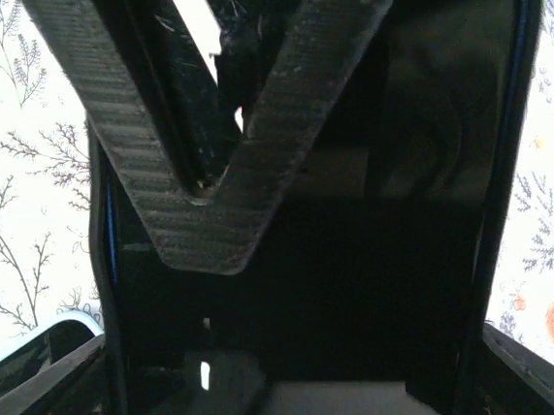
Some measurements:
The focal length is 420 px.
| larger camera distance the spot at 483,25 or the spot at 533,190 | The spot at 533,190 |
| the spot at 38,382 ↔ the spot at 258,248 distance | 1.8 inches |
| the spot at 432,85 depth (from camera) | 2.7 inches |
